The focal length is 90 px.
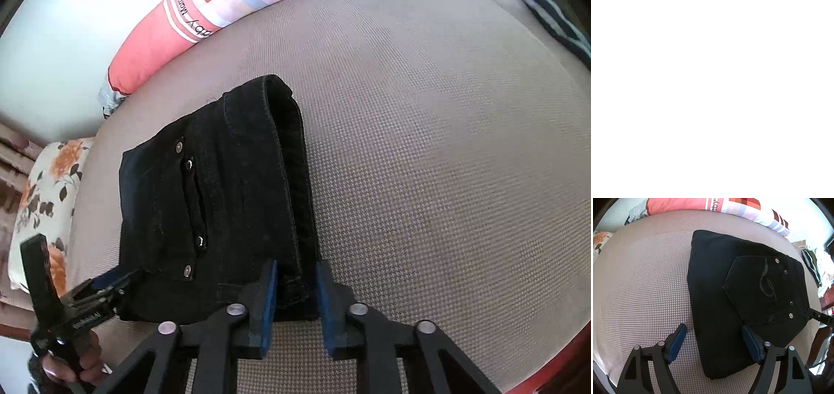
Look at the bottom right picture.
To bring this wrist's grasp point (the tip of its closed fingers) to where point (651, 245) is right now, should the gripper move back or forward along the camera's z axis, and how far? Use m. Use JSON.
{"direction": "forward", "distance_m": 0.028}

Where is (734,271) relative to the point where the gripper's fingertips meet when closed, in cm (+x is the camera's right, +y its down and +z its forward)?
(3.3, -7.9, 0.5)

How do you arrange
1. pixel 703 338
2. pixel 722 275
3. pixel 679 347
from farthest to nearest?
pixel 722 275 → pixel 703 338 → pixel 679 347

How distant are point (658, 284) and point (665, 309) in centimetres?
4.6

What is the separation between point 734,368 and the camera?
0.315 ft

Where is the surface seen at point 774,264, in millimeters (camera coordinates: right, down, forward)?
(121, -71, 146)

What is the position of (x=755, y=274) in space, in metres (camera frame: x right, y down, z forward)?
(0.069, -0.042, 0.137)

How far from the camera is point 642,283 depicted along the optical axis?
12.5 cm

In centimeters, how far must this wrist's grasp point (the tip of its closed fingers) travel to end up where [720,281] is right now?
6.1

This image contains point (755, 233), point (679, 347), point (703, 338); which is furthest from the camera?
point (755, 233)

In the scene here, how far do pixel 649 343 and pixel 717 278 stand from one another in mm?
140

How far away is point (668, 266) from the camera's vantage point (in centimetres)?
14.6

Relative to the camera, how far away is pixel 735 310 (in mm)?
122

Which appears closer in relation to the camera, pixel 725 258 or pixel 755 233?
pixel 725 258

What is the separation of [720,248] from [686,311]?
117mm

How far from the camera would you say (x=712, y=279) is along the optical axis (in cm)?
13.1

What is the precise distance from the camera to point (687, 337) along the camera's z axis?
11.4 centimetres

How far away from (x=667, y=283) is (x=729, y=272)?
0.100 meters

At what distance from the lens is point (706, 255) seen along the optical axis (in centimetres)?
13.9

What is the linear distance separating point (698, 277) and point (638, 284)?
4.40 inches

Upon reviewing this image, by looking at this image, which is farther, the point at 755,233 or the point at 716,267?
the point at 755,233

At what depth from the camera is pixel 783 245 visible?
0.318 metres

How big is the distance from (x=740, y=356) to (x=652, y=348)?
10.5 centimetres

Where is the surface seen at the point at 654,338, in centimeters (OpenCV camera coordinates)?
(-8.5, 5.5, 10.3)

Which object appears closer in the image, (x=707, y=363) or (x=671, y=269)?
(x=707, y=363)

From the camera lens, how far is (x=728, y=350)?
10.4 centimetres

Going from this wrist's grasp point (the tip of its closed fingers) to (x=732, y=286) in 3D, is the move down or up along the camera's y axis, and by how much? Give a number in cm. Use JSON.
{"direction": "up", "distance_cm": 5.4}
